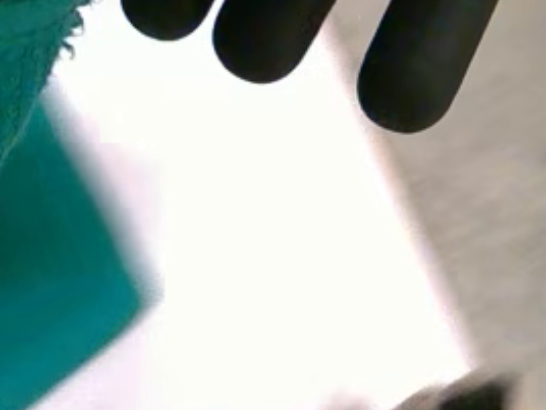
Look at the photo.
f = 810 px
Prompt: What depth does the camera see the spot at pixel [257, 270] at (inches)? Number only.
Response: 14.1

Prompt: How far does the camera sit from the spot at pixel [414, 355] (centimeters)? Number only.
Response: 49.2

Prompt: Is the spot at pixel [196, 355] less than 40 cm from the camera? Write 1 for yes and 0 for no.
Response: 1

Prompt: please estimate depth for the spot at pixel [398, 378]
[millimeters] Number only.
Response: 454

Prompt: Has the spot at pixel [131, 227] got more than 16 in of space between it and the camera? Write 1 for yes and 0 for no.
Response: 0

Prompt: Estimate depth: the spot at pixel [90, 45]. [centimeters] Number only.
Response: 30.3

